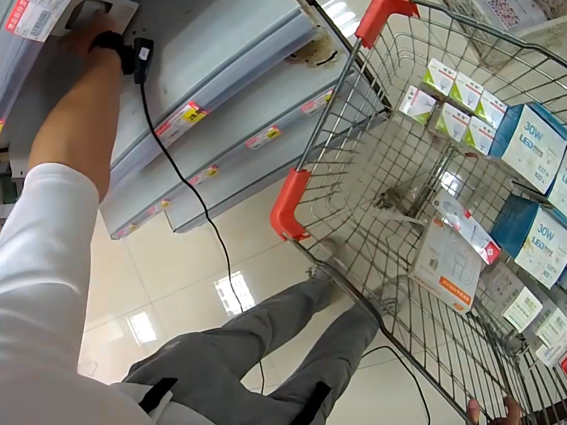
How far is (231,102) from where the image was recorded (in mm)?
730

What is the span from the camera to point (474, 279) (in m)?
0.54

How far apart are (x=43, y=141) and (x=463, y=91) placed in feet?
1.92

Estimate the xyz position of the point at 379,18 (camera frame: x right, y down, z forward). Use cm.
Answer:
(13.0, -24.2, 34.9)

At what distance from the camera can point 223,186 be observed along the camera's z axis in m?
1.17

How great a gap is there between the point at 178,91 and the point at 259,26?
0.516 feet

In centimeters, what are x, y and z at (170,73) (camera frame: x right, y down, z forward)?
(-16.5, -21.9, 45.5)

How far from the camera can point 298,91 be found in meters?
0.70

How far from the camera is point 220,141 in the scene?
2.588ft

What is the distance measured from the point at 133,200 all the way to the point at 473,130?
93.2 cm

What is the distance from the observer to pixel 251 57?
15.97 inches

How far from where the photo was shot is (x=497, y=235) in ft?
1.72

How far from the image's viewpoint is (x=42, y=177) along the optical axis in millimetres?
199

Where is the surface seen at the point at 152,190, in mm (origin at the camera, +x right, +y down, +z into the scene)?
(-389, -69, 928)

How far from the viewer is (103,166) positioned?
270 millimetres

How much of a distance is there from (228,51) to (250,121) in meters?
0.35
